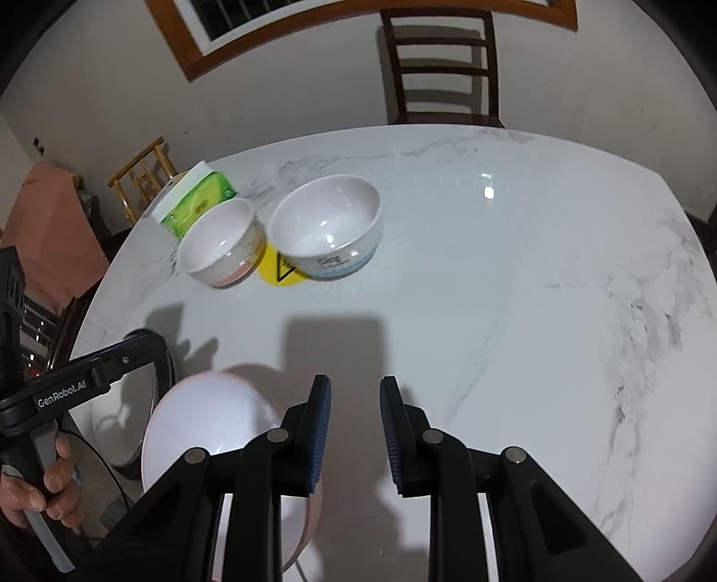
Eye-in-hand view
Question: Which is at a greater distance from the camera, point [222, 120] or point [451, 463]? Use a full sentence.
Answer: Of point [222, 120] and point [451, 463], the more remote from the camera is point [222, 120].

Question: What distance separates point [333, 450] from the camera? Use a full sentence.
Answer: Point [333, 450] appears at a camera distance of 20.1 cm.

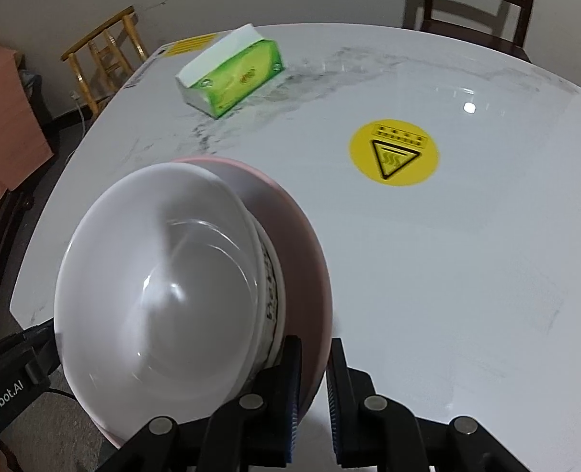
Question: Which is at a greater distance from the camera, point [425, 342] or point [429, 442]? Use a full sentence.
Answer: Of point [425, 342] and point [429, 442], the more remote from the camera is point [425, 342].

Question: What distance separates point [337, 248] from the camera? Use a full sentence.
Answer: Point [337, 248] appears at a camera distance of 26.4 cm.

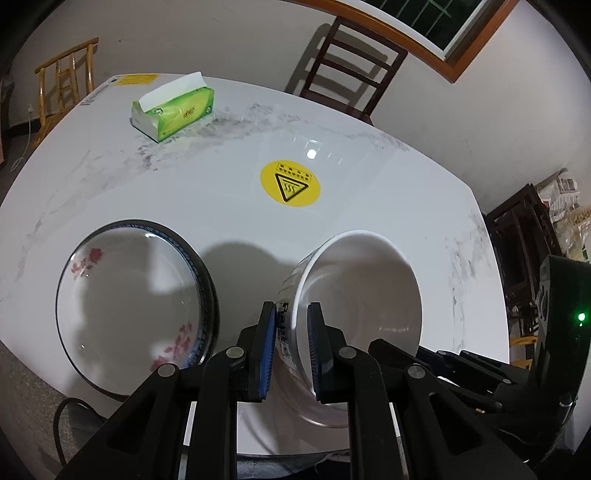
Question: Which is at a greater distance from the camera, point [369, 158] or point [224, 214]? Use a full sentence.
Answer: Of point [369, 158] and point [224, 214], the more remote from the camera is point [369, 158].

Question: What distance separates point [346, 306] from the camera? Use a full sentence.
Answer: Point [346, 306] appears at a camera distance of 18.2 cm.

